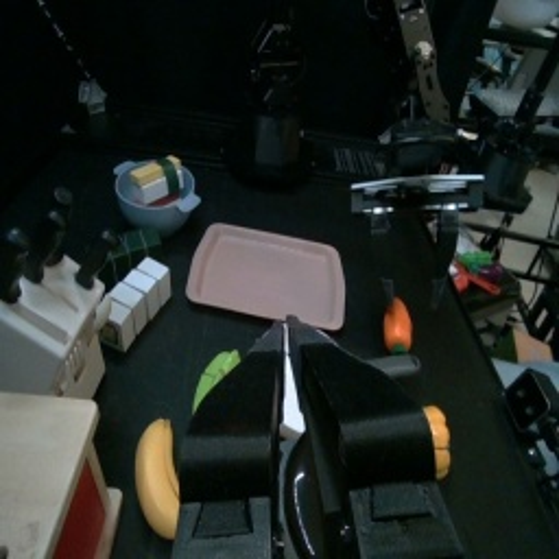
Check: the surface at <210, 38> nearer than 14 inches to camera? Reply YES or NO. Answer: NO
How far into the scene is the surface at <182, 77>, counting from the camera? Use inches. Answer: 33.8 inches
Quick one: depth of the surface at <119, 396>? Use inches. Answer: 15.4 inches
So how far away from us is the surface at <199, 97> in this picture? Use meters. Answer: 0.879 meters
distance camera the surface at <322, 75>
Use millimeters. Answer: 854 millimeters
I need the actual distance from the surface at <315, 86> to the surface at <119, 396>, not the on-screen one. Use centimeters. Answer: 72.4 centimeters
